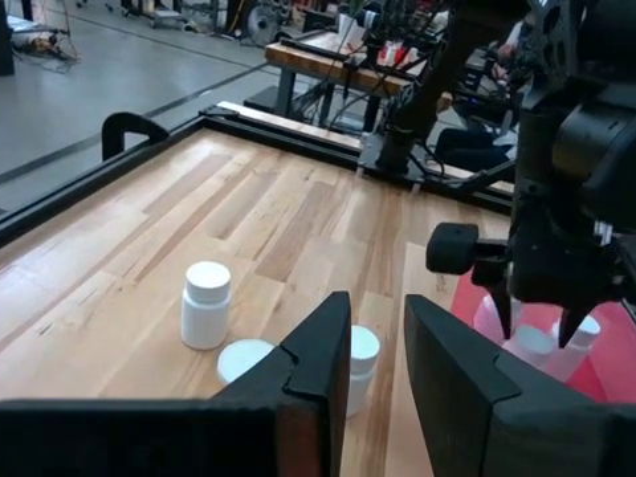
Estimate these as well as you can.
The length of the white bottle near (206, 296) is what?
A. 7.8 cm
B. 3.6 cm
A.
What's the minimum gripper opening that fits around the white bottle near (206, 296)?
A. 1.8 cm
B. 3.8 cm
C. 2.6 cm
B.
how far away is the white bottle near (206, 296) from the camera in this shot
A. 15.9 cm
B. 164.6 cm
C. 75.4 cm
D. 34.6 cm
D.
